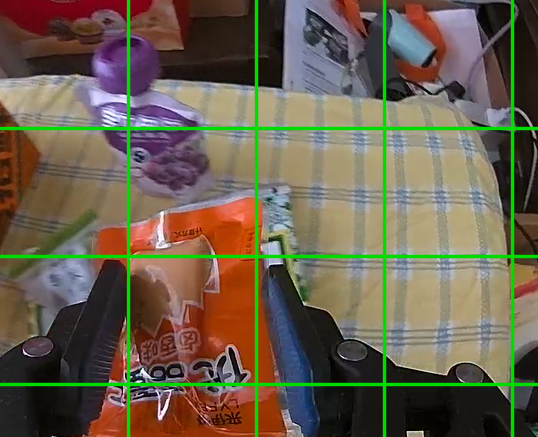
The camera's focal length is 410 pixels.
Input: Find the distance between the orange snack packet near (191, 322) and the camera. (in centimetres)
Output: Along the camera's viewing axis, the orange snack packet near (191, 322) is 10.5 cm out.
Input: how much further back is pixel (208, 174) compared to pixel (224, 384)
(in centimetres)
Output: In this image, pixel (208, 174) is behind pixel (224, 384) by roughly 14.4 cm.
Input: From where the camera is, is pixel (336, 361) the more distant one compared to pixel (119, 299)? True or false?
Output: False
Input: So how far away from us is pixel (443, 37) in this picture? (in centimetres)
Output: The estimated depth of pixel (443, 37) from the camera is 57.0 cm.
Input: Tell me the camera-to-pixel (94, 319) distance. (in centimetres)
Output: Relative to the camera, pixel (94, 319) sits at a depth of 8.6 cm.
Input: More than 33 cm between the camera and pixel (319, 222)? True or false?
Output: False
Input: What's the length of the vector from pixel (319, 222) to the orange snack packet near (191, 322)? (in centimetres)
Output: Going straight from pixel (319, 222) to the orange snack packet near (191, 322) covers 15.9 cm.
